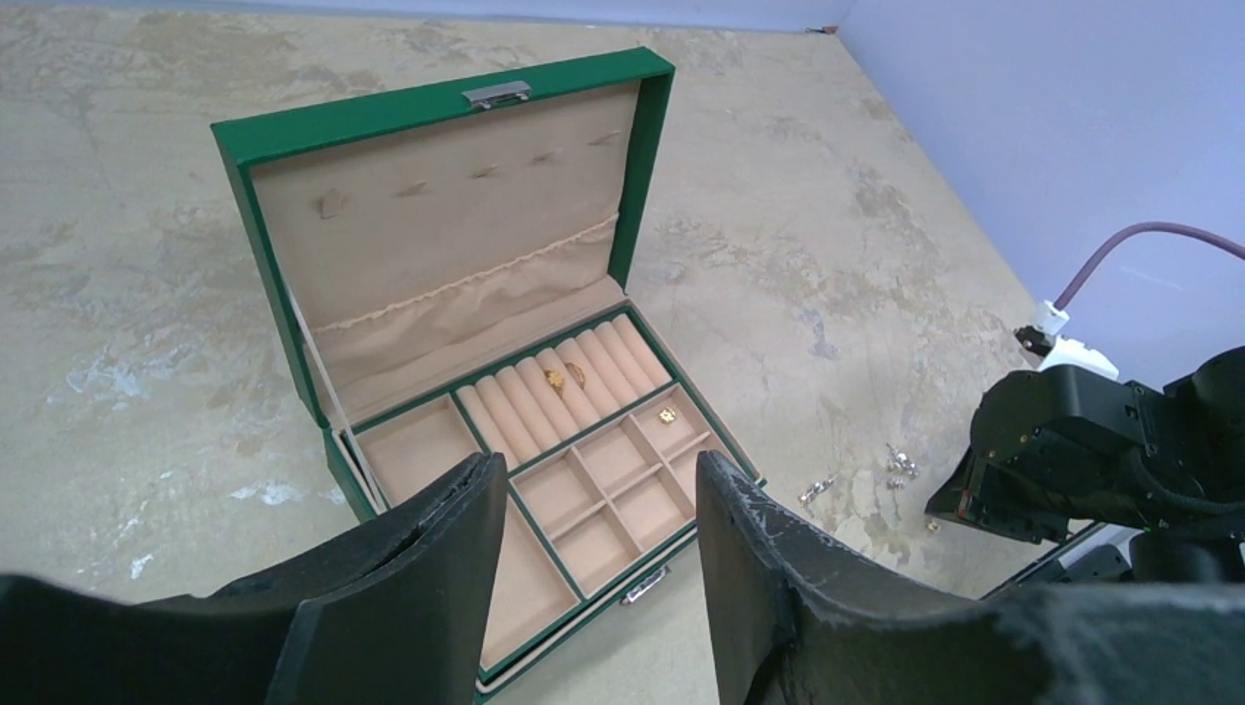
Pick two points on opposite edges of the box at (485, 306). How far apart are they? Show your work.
Physical size ≈ 28.7 cm
Edge pixels: (440, 84), (554, 647)
Size in the image = √((554 - 440)² + (647 - 84)²) = 574 px
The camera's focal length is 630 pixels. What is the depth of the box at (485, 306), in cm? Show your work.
Depth = focal length × physical size / size in the image = 630 × 28.7 / 574 = 31.5 cm
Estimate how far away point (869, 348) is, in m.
0.618
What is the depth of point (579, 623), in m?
0.348
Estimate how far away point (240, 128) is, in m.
0.242
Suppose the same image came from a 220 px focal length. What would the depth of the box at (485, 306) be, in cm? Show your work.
Depth = focal length × physical size / size in the image = 220 × 28.7 / 574 = 11.0 cm
